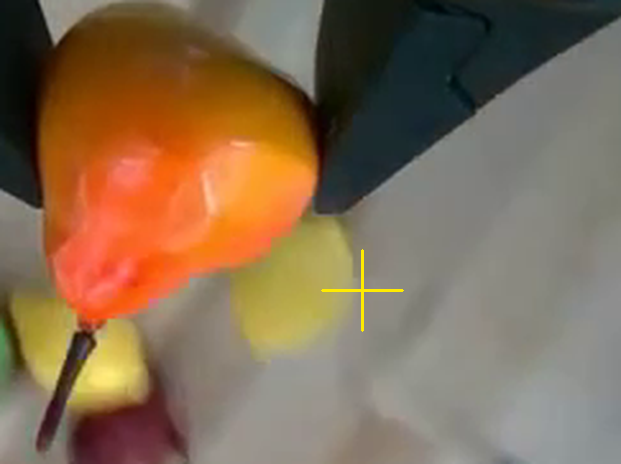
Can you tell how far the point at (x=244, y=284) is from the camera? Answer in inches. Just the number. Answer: 11
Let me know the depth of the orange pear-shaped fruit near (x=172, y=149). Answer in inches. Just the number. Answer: 3
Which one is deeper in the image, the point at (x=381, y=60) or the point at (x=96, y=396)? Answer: point at (x=96, y=396)
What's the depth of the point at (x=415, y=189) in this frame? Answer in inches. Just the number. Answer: 12
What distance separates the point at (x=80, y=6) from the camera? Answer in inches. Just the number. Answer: 12
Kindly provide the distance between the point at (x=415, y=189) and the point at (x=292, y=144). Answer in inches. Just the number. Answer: 8
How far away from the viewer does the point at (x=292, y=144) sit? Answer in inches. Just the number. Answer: 4
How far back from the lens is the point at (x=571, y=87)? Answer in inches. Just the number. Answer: 11
